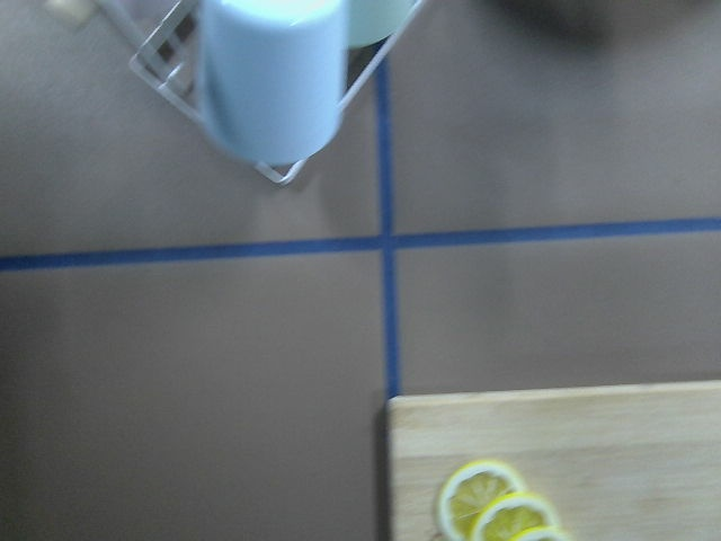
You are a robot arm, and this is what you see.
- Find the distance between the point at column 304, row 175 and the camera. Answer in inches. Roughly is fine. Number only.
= 14
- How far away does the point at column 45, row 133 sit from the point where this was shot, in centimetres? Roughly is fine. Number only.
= 36
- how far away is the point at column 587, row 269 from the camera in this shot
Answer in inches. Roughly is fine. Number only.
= 14
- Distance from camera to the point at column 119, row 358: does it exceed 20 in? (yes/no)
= no
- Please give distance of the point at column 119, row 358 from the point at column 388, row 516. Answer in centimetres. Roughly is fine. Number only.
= 21
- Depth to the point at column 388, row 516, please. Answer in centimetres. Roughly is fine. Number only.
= 36
